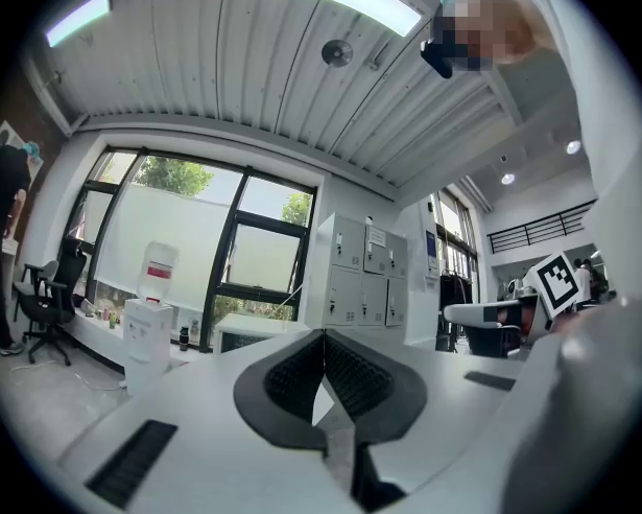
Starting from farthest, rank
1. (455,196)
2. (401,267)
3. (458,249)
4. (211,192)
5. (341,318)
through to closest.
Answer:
(455,196)
(458,249)
(211,192)
(401,267)
(341,318)

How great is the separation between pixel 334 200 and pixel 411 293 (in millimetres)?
1388

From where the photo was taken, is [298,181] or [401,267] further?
[298,181]

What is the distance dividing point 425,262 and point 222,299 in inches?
107.64

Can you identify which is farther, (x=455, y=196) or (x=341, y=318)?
(x=455, y=196)

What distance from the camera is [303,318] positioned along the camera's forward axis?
1.495 meters

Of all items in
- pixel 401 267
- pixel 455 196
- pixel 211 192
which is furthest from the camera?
pixel 455 196

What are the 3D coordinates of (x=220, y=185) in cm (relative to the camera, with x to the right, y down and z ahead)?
(-128.8, -91.3, 172.2)

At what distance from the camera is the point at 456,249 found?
3.611m

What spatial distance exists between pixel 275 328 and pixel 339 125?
203.2 cm

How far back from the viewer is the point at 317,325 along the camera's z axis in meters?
1.137

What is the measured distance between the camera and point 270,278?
6.136 ft

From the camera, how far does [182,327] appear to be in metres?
1.172

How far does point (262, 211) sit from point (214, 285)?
1.040 meters

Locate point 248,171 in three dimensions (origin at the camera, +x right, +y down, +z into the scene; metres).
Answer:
(-0.940, -1.105, 1.799)

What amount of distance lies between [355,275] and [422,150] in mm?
1844

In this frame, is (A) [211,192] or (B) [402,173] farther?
(B) [402,173]

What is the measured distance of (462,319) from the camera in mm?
155

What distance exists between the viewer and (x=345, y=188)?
200.3 cm

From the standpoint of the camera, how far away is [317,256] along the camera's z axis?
1.469m

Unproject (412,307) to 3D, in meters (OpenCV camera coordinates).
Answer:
(0.912, 0.509, 1.404)

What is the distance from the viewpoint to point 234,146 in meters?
1.506

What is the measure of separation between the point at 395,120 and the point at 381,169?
760 mm
